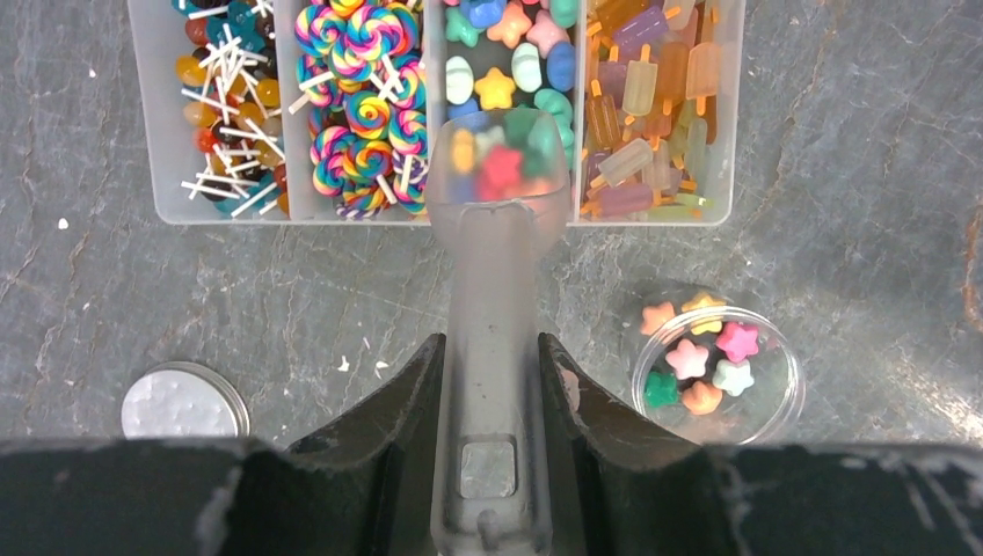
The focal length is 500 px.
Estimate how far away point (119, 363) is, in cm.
34.0
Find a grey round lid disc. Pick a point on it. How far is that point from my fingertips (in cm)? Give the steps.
Where the fingertips would meet: pixel (492, 342), depth ≈ 14.9 cm
Grey round lid disc: pixel (182, 402), depth ≈ 33.1 cm
Forward = object depth - fingertip depth = 33.1 - 14.9 = 18.2 cm
Right of the fingertips ≈ -20.9 cm
Down from the fingertips ≈ 6.3 cm
Straight-line distance = √(forward² + right² + down²) = √(18.2² + (-20.9)² + 6.3²) = 28.4 cm
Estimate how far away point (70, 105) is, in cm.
30.6
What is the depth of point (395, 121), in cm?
25.7
